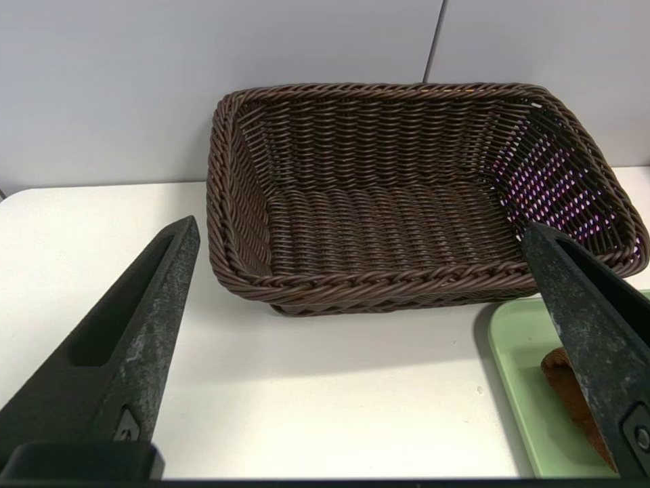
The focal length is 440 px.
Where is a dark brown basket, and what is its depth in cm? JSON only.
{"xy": [382, 184], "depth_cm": 43.0}
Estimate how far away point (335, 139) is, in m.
0.39
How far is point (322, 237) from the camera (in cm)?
38.6
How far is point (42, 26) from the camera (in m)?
0.31
